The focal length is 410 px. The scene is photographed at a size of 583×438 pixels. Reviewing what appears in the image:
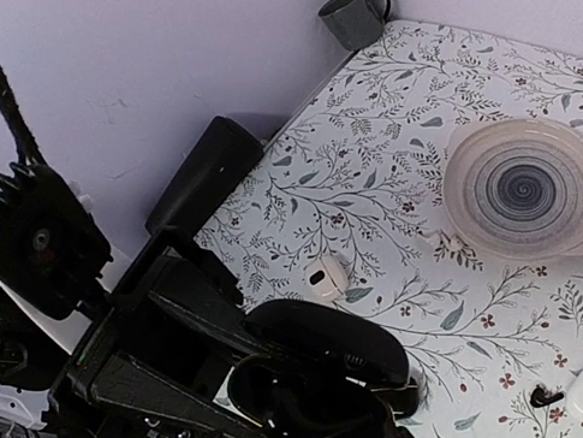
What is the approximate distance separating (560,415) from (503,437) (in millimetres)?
56

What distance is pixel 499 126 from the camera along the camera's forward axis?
17.19 inches

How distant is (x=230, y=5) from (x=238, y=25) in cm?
3.8

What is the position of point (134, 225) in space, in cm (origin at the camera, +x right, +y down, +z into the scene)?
(-25.4, 0.9, 63.0)

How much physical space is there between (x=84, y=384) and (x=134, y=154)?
503mm

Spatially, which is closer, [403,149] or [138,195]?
[403,149]

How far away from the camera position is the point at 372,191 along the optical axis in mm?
507

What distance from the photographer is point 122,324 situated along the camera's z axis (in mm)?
150

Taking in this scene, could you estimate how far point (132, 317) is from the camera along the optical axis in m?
0.154

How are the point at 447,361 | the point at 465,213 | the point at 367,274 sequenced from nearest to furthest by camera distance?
1. the point at 447,361
2. the point at 465,213
3. the point at 367,274

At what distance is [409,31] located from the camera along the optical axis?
0.643 meters

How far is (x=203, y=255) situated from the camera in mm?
191

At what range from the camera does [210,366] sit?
184 mm

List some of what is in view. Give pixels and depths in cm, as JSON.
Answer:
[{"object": "dark mug", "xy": [352, 13], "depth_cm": 62.8}, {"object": "open case", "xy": [328, 406], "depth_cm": 11.0}, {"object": "white ribbed disc", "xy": [525, 188], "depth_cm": 39.7}]

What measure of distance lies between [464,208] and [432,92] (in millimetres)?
213

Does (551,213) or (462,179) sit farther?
(462,179)

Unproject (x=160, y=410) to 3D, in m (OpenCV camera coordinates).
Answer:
(-0.046, 0.066, 0.126)

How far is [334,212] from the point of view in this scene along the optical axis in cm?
51.7
